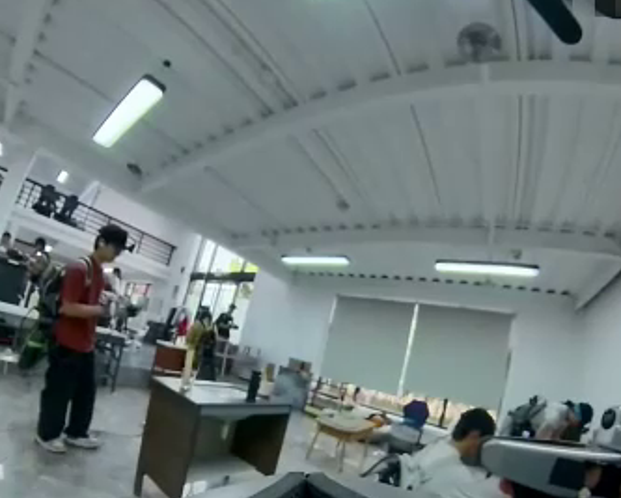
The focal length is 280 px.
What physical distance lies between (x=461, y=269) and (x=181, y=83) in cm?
339.2

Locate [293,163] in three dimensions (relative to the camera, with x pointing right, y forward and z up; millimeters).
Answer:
(-167, 2989, 886)

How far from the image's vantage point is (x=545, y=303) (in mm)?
3648

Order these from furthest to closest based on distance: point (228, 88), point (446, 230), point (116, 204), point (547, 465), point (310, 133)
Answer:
point (116, 204) → point (446, 230) → point (310, 133) → point (228, 88) → point (547, 465)

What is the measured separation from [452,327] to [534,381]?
1535mm

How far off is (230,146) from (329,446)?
3.64 m

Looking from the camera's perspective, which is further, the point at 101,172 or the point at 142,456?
the point at 101,172

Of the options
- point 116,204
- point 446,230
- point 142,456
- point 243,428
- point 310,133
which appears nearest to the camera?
point 142,456

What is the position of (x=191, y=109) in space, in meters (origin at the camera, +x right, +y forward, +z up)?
(-1.044, 2.484, 1.315)

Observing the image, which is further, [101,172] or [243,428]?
[101,172]

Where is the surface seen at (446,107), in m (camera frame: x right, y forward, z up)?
(0.944, 1.938, 1.049)

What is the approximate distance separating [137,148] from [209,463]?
11.150ft

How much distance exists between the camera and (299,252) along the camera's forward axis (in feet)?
15.59

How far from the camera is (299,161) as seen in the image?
2.94m

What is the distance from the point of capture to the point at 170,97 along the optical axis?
2360mm

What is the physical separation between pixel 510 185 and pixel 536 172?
28.5 cm

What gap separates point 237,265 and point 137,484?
413.1 centimetres

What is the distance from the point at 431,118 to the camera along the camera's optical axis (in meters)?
2.06

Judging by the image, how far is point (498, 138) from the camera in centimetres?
200.1

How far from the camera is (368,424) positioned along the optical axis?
288.8 centimetres

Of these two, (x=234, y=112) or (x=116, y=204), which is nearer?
(x=234, y=112)

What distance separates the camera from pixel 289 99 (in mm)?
2244

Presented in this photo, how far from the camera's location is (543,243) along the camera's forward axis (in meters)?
2.63
